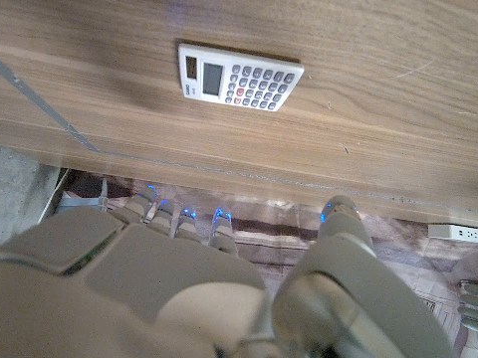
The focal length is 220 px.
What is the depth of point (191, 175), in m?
0.531
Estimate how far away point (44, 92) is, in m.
0.232
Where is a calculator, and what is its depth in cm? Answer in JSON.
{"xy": [227, 78], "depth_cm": 15.7}
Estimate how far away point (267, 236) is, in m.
0.681
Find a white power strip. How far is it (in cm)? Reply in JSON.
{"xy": [458, 233], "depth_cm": 74.7}
